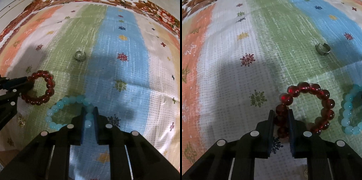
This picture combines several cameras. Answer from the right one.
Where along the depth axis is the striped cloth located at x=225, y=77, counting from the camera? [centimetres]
14.4
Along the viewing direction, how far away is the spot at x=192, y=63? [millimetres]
163
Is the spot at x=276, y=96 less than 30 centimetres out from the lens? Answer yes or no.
Yes.
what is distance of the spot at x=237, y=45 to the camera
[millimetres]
165
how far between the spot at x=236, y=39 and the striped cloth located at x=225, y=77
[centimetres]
7.7
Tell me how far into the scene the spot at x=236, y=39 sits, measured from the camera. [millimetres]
172
